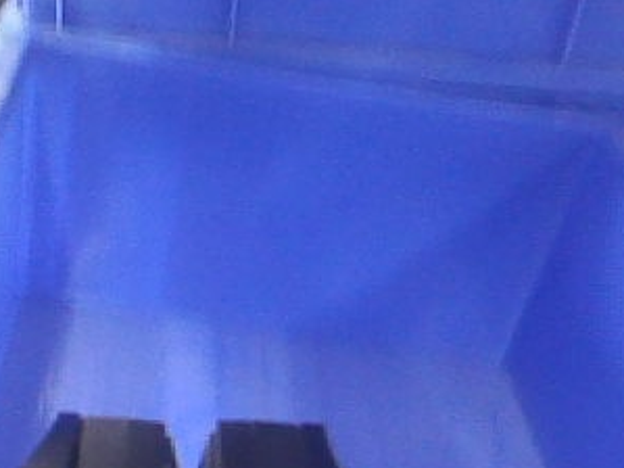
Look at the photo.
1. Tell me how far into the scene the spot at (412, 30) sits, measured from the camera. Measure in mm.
Roughly 605mm.
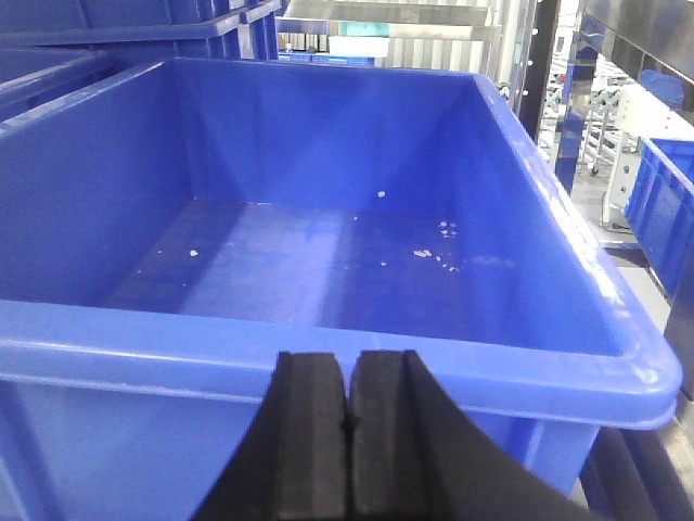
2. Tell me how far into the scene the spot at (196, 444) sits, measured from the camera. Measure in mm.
Roughly 197mm.
